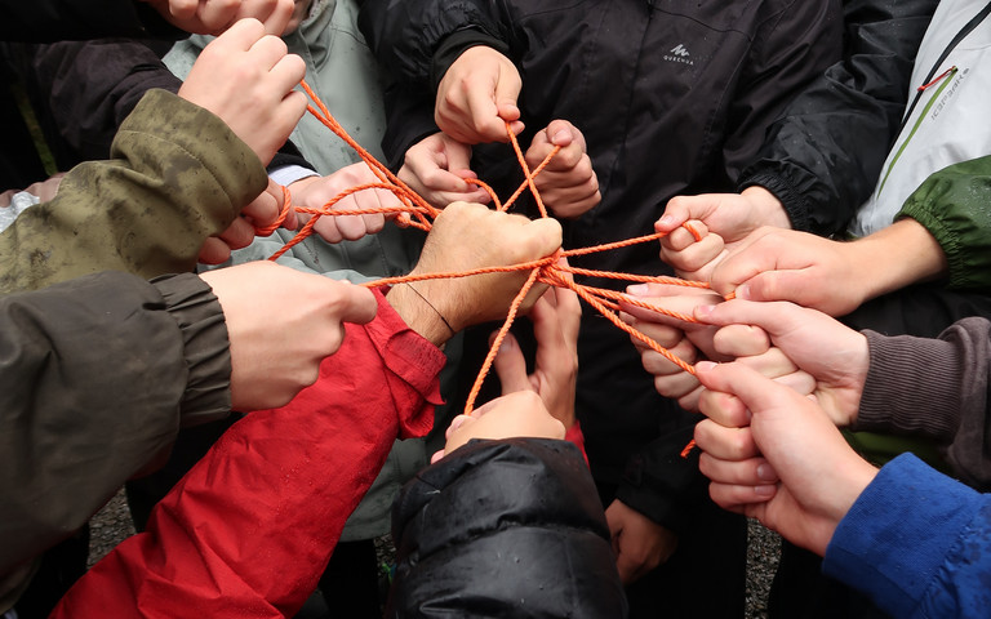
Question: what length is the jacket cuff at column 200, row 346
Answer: Around 10.0 cm, longest side.

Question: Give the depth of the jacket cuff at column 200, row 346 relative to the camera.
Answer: Somewhere near 55.6 cm.

